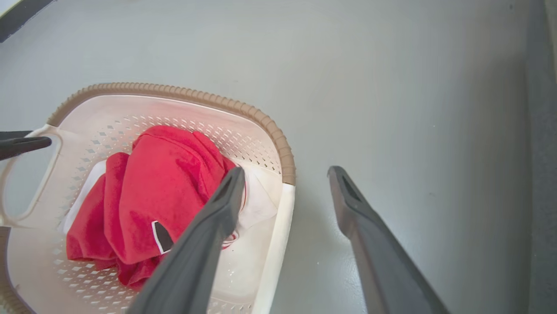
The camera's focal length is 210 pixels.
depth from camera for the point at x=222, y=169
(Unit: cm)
Around 23 centimeters.

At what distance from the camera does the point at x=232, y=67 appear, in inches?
Somewhere near 16 inches.

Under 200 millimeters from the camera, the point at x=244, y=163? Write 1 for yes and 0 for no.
0

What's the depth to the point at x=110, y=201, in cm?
That's 22 centimeters.

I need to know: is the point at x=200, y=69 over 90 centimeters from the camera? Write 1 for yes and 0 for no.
0

